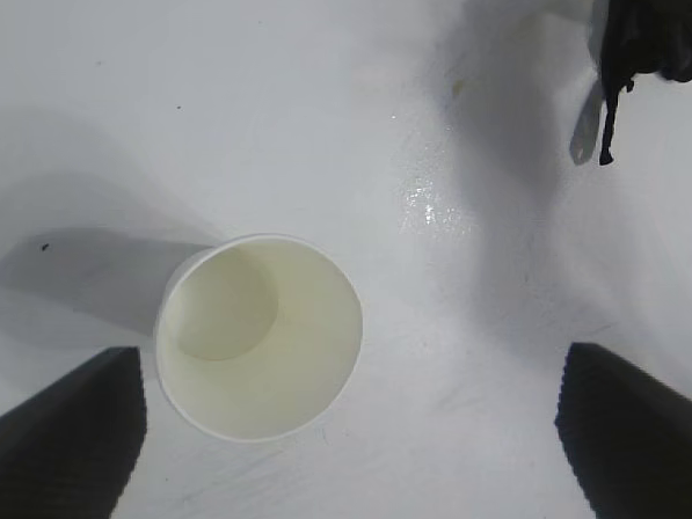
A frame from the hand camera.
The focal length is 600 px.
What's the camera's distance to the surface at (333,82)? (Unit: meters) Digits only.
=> 0.284
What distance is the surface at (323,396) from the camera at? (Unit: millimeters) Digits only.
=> 215
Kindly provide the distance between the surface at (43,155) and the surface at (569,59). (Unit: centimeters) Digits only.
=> 27.5
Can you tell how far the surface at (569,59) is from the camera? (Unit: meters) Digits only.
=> 0.338
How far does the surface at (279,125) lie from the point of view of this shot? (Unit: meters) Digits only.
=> 0.275
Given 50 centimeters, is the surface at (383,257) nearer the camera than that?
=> Yes.
